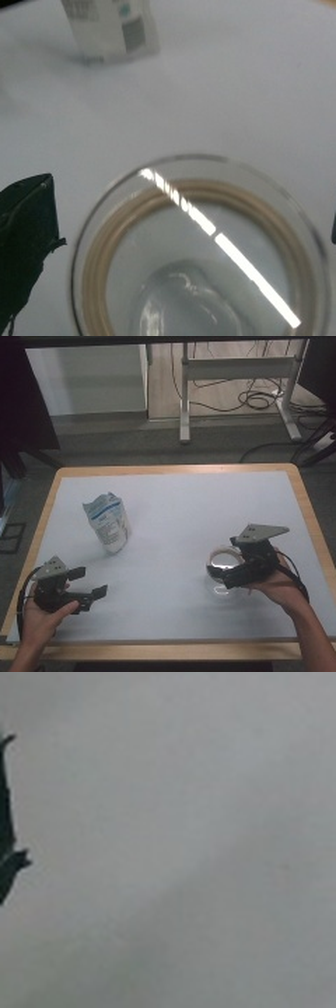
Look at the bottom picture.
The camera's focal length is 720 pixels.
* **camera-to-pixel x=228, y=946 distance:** 155 millimeters
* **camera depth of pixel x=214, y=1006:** 149 millimeters
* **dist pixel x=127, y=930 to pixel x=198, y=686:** 70 millimeters
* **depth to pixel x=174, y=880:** 161 millimeters
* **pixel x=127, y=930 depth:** 155 millimeters
